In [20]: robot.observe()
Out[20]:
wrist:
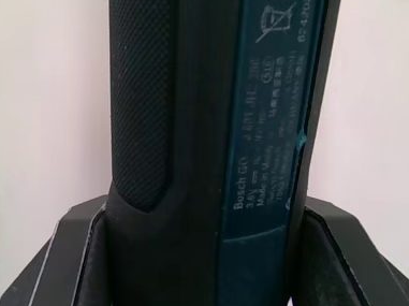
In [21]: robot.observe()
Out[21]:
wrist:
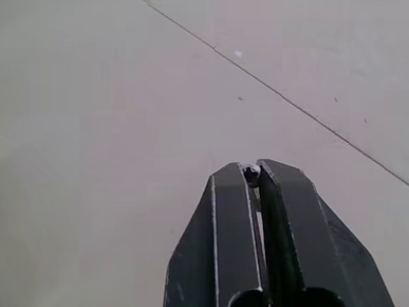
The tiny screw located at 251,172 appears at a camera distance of 9 centimetres.
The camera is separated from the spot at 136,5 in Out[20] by 6 centimetres.
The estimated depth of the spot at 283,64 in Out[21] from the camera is 27 centimetres.
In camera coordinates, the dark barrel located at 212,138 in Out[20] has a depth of 6 centimetres.
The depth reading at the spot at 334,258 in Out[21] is 6 centimetres.
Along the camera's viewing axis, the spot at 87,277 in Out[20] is 6 centimetres out.
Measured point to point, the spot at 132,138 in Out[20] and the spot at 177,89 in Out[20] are 1 centimetre apart.
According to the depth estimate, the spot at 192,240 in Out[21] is 7 centimetres from the camera.
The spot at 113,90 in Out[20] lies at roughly 7 centimetres from the camera.
